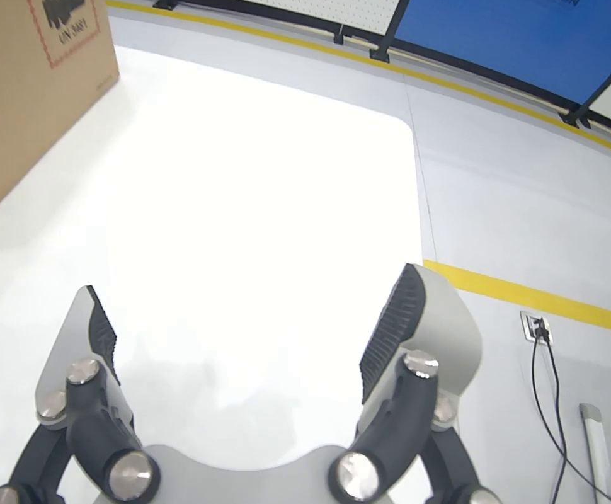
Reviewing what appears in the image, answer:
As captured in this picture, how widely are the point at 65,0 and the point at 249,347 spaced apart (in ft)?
1.199

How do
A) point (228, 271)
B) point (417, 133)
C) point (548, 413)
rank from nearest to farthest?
point (228, 271), point (548, 413), point (417, 133)

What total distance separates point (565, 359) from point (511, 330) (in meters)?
0.228

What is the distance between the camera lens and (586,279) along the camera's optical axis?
55.95 inches

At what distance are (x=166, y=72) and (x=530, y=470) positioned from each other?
1266 millimetres

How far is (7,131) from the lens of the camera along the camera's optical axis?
226 millimetres

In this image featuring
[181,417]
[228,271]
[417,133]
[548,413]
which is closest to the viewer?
[181,417]

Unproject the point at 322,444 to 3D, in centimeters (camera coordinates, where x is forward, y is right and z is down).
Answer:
(21.8, 1.1, 13.9)

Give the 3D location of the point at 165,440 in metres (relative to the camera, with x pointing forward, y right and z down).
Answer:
(0.191, -0.094, 0.129)

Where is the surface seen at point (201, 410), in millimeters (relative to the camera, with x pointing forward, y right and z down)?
(206, -74, 115)

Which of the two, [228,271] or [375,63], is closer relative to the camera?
[228,271]

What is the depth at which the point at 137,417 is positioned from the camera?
19.3 centimetres

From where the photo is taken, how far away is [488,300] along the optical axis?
1.182 metres

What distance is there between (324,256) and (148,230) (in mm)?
166

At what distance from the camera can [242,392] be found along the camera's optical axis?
8.63 inches

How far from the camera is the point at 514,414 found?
959 millimetres

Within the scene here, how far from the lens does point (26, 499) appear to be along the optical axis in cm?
5.4

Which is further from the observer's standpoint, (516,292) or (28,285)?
(516,292)

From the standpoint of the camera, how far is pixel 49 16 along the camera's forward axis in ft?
0.766

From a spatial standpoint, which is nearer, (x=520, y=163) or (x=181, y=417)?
(x=181, y=417)

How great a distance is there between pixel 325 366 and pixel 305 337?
27mm

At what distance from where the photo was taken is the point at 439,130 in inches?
70.16

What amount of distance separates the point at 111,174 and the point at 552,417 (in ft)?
4.359
